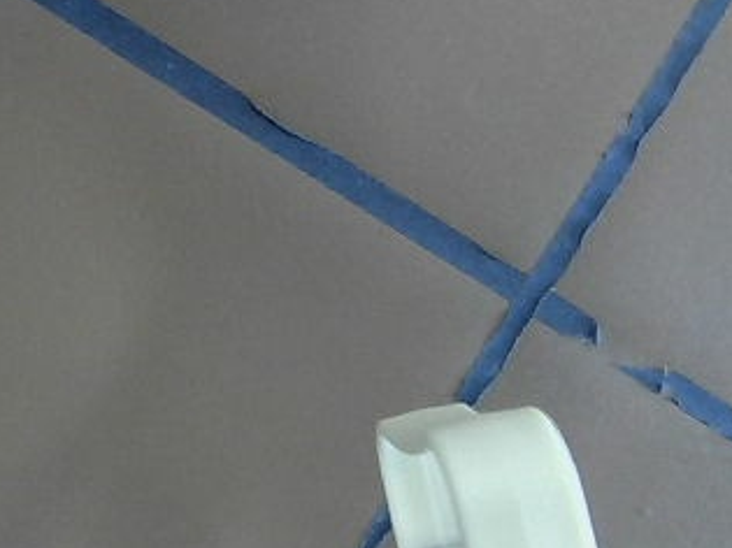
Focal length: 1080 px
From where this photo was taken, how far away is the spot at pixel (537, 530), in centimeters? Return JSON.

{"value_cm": 16.9}

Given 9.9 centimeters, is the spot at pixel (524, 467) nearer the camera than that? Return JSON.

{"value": false}

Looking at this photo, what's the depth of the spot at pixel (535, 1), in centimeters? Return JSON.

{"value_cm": 33.4}

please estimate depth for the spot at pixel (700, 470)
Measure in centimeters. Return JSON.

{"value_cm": 38.0}

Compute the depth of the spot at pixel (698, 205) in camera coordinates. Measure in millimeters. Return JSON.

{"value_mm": 362}

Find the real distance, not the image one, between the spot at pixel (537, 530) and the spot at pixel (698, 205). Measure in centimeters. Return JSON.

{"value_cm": 21.7}

